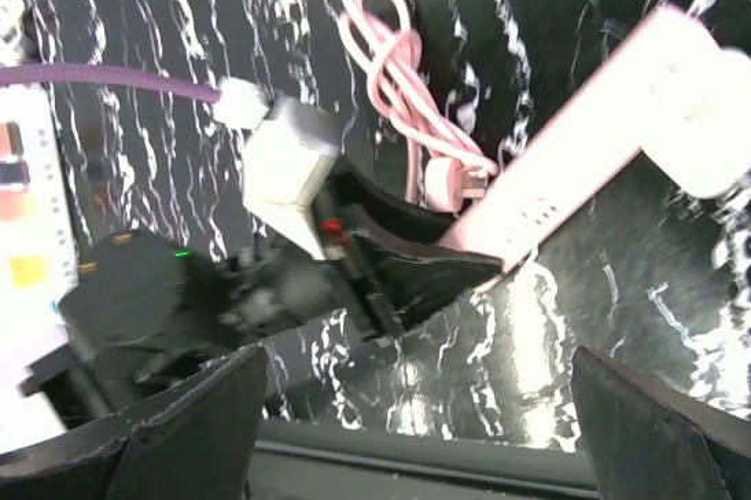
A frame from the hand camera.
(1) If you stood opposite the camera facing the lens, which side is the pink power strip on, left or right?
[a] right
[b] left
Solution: [b] left
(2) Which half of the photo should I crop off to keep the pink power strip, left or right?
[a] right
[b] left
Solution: [b] left
